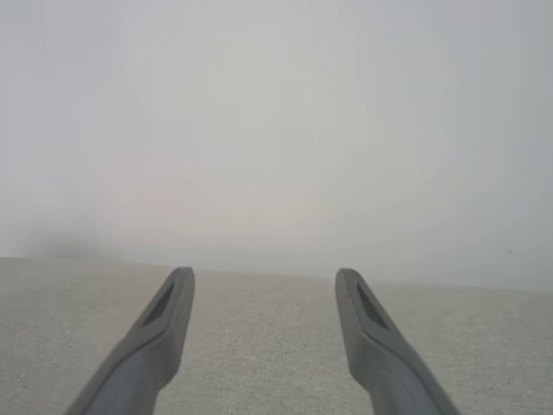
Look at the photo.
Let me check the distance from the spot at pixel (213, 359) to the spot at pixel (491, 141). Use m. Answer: 0.395 m
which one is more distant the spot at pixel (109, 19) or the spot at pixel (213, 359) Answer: the spot at pixel (109, 19)
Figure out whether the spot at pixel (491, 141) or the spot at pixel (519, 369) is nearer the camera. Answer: the spot at pixel (519, 369)
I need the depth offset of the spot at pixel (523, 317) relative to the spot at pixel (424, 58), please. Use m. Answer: -0.094 m
